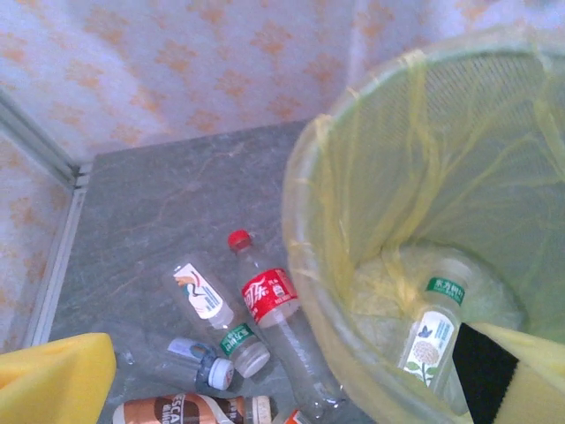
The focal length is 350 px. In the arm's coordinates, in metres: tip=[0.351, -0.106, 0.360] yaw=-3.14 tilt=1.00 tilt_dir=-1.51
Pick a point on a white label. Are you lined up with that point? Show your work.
White label: at (207, 302)
Where the gripper would land if it went straight down: (316, 403)
Error right in the image ≈ -0.123 m
Error up in the image ≈ 0.105 m
Image right, in the arm's axes = (cos(yaw), sin(yaw)) = (cos(-3.14), sin(-3.14)) = (-1.000, -0.002)
Image up, in the arm's axes = (-sin(yaw), cos(yaw)) = (0.002, -1.000)
Move = error right × image right + error up × image up = -0.123 × (-1.000, -0.002) + 0.105 × (0.002, -1.000) = (0.123, -0.105) m
New position = tip + move = (0.351, -0.106) + (0.123, -0.105) = (0.474, -0.211) m
Length of the move = √(0.123² + (-0.105)²) = 0.162 m
Lined up (within 0.02 m)? 0.162 ≥ 0.02, so no
